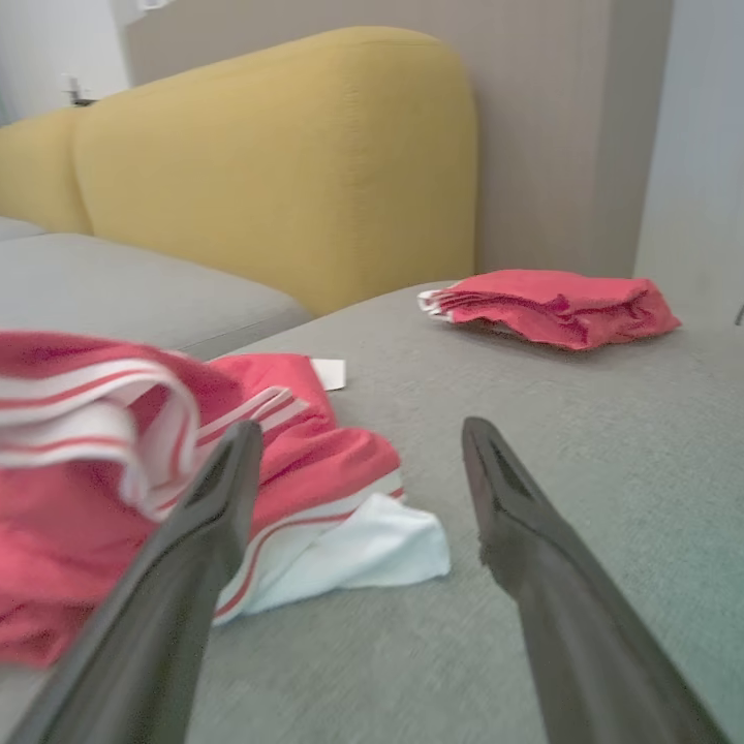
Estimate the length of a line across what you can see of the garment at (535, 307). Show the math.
Real size ≈ 21.2 cm
Edge pixels: (418, 296), (678, 321)
Size in the image = √((678 − 418)² + (321 − 296)²) = 261 px
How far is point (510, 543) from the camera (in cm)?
8.4
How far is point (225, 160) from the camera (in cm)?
84.7
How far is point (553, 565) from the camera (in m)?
0.074
